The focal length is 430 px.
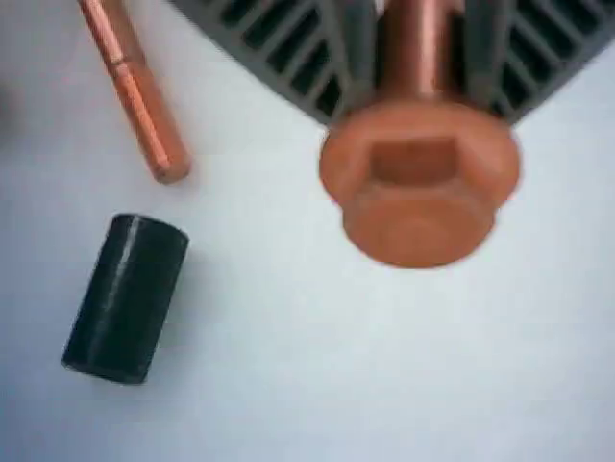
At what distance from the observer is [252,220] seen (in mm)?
226

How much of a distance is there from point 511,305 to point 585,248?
4.6 cm

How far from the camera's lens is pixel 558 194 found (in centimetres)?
21.6

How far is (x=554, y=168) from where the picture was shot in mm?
213

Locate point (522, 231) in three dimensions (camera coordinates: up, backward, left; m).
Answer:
(0.000, -0.222, -0.109)

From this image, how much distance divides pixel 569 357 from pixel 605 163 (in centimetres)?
10.5

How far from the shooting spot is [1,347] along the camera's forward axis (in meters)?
0.26

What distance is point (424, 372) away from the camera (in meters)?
0.24

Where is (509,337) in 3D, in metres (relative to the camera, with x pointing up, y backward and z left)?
(-0.058, -0.237, -0.110)

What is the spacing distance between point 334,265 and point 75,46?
165 mm

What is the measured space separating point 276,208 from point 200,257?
0.163ft

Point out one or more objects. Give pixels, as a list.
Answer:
- copper bolt (420, 183)

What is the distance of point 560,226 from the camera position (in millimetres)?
220

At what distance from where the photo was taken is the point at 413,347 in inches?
9.51

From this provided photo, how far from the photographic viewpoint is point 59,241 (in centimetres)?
23.5
